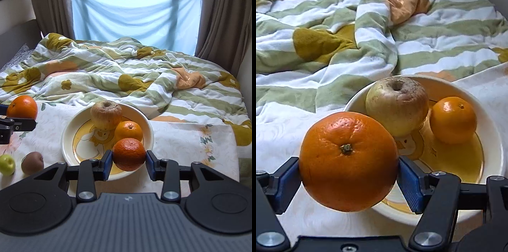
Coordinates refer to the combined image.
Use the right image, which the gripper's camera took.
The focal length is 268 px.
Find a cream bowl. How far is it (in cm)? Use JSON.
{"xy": [494, 137], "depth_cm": 28.3}
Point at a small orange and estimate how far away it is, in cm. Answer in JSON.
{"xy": [454, 120], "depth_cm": 27.8}
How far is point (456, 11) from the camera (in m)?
0.837
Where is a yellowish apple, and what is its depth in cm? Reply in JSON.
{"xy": [397, 103], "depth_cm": 27.3}
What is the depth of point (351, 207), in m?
0.126
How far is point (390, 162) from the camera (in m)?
0.128
